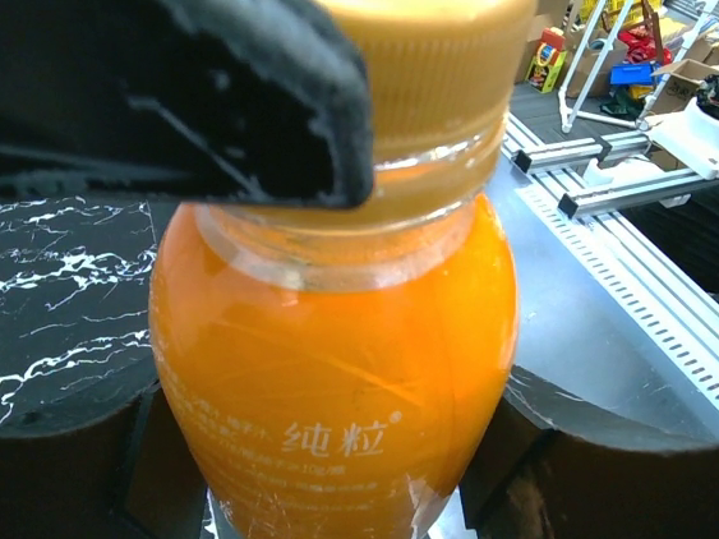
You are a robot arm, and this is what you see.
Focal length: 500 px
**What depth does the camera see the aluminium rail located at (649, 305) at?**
approx. 618 mm

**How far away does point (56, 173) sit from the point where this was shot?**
approx. 43 mm

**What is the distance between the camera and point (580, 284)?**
approx. 631 mm

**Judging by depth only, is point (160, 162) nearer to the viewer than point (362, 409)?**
yep

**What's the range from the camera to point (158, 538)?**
approx. 86 mm

